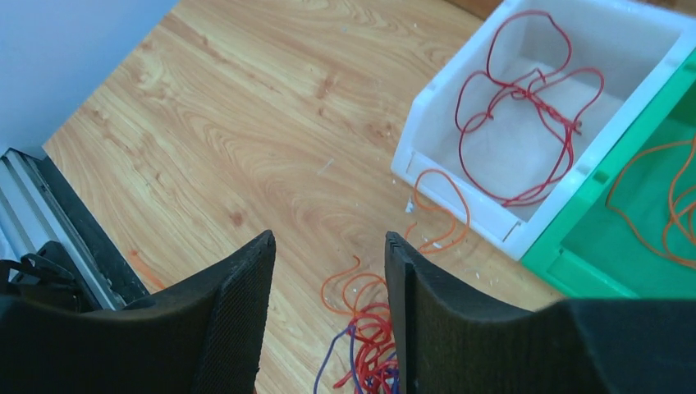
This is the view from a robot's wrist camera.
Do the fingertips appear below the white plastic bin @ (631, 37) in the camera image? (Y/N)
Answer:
Y
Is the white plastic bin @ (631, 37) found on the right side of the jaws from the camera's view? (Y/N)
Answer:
Y
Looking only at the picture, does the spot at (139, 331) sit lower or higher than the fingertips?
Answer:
lower
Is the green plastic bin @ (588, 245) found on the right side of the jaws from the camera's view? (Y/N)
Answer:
Y
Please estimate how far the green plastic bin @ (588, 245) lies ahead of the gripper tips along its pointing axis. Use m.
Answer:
0.058 m
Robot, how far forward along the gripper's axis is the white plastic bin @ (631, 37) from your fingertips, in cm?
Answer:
15.9 cm
